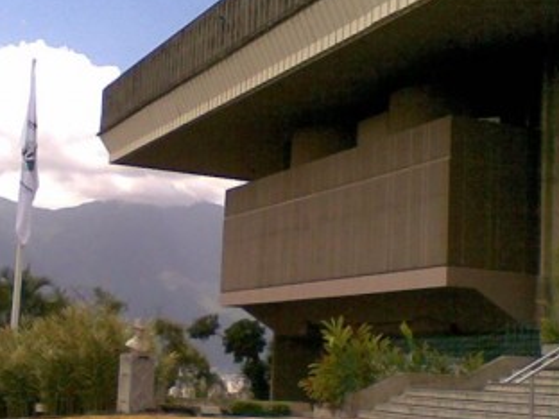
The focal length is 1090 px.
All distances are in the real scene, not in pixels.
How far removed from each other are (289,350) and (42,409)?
15.1 meters

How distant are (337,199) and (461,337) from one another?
621cm

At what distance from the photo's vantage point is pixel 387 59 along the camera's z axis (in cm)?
2768

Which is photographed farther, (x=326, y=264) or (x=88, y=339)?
(x=326, y=264)

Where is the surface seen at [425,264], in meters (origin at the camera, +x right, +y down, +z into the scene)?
(3.57, 1.34, 26.93)

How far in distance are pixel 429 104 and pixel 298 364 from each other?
1362 centimetres

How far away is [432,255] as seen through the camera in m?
26.6

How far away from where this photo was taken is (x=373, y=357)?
22.4m

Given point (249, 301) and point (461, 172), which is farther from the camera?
point (249, 301)

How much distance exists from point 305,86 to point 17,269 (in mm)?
10982

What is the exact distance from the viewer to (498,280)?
2660 cm

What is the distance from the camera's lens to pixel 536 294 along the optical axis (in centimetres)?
2668

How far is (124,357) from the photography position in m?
23.2

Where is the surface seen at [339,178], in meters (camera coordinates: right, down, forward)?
(1.73, -0.90, 31.66)

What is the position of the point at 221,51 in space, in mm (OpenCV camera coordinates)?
(-1717, -4664, 32073)

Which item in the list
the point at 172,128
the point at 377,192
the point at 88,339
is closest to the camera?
the point at 88,339

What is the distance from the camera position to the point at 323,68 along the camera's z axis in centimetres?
2873

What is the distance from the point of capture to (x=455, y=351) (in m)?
26.6

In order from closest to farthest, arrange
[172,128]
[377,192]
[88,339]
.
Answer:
[88,339], [377,192], [172,128]

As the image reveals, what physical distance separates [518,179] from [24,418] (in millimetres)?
13175

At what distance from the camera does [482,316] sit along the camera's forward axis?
91.8 feet

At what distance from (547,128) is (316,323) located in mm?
12523
